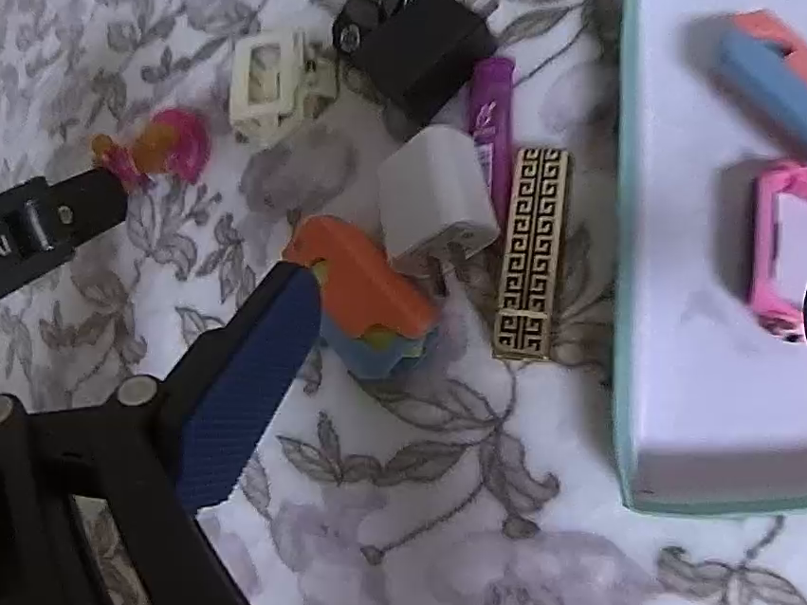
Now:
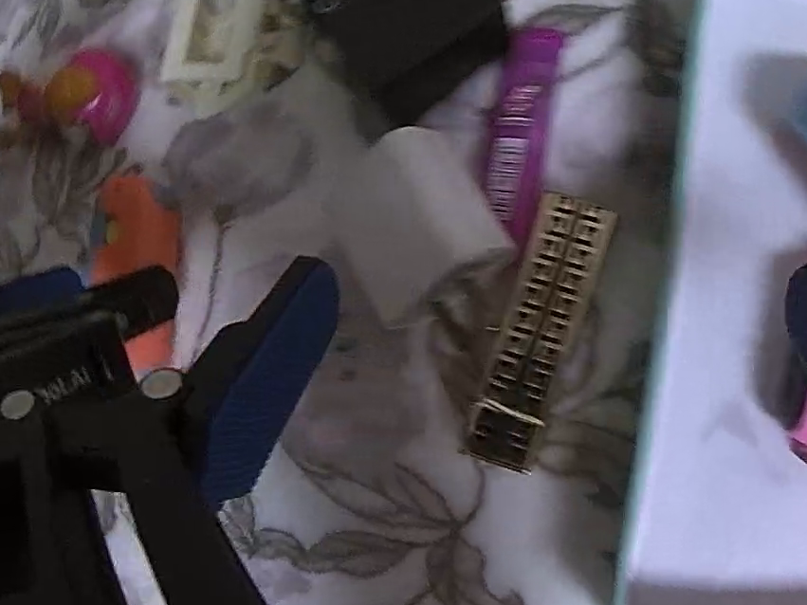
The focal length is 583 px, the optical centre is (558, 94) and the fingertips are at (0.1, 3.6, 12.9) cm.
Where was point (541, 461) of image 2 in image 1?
[557, 357]
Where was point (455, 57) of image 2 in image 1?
[452, 66]
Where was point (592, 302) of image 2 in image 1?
[580, 227]
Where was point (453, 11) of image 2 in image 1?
[445, 31]
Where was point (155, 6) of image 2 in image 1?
[212, 70]
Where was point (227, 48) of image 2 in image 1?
[279, 90]
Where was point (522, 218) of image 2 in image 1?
[514, 172]
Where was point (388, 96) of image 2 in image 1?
[411, 102]
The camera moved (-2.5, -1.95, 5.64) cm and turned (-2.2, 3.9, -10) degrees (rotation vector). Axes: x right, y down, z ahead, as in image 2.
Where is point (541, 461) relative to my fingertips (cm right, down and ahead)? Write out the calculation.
In image 1: (557, 357)
Lens distortion: too large to triangulate
Depth by eye ≈ 14.4 cm
Right of the camera ≈ -0.5 cm
Down from the camera ≈ 10.6 cm
Offset = (right, down, depth) − fingertips = (-0.5, 10.6, 14.4) − (0.1, 3.6, 12.9) = (-0.6, 7.0, 1.5) cm
Would the fingertips close on that exact spot? no
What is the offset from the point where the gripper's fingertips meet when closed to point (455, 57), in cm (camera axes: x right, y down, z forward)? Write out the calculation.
In image 1: (452, 66)
Lens distortion: small
Without the rotation = (452, 66) rotated by (2.2, -3.9, 10) degrees = (419, 21)
Parallax in x = 419 − 455 = -36 px
Pixels from centre = 419 − 558 = -139 px
Depth = (focal length × move right − pixels from centre × move ahead) / parallax = (583 × (-2.5) − (-139) × 5.64) / (-36) = (-1457.5 − (-783.96)) / (-36) = -673.54 / (-36) = 18.7 cm
Right of the camera = (x − centre x) × depth / focal length = (455 − 558) × 18.7 / 583 = -3.3 cm
Down from the camera = (y − centre y) × depth / focal length = (57 − 94) × 18.7 / 583 = -1.2 cm
Offset = (right, down, depth) − fingertips = (-3.3, -1.2, 18.7) − (0.1, 3.6, 12.9) = (-3.4, -4.8, 5.8) cm
Would the fingertips close on that exact spot? no
